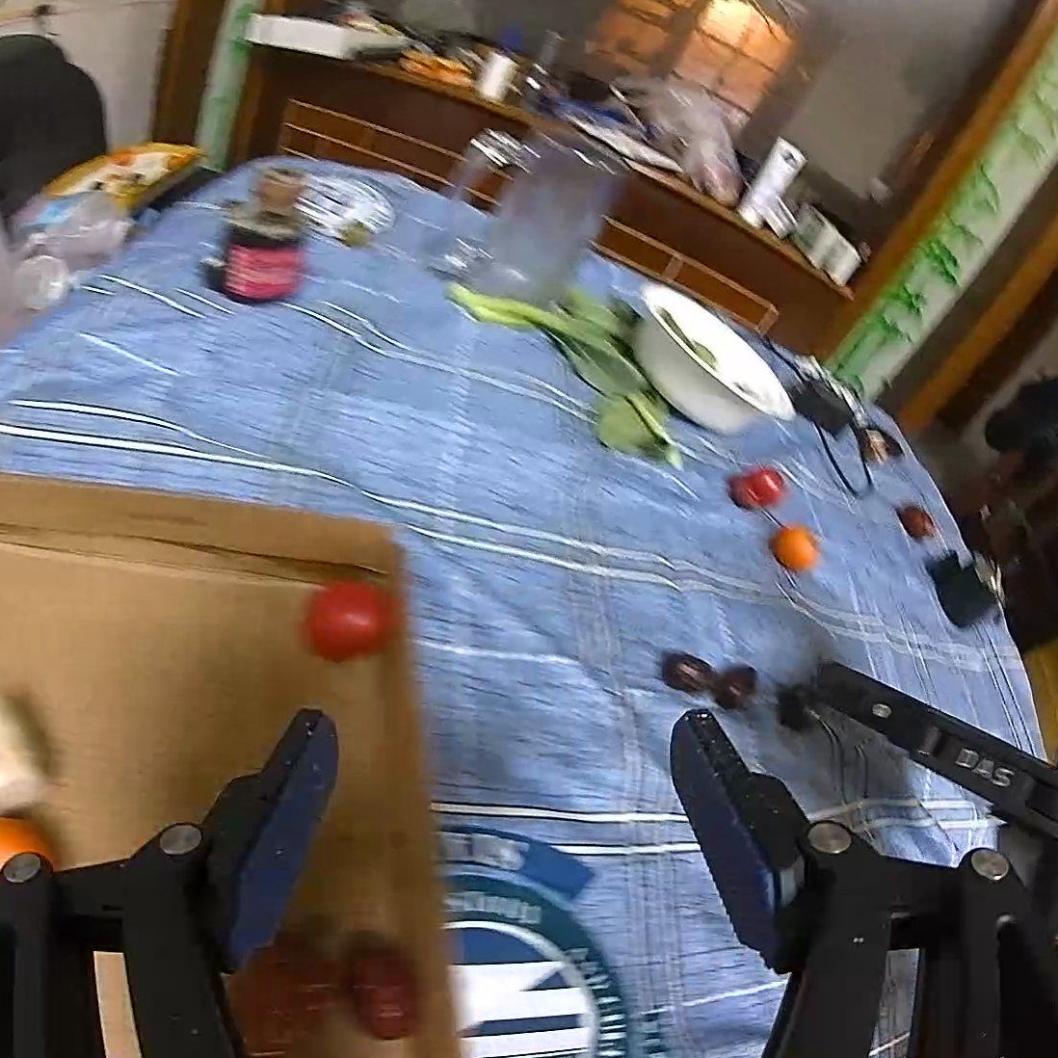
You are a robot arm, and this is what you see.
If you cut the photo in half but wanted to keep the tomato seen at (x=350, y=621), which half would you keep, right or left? left
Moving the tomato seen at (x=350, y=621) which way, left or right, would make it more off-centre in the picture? left
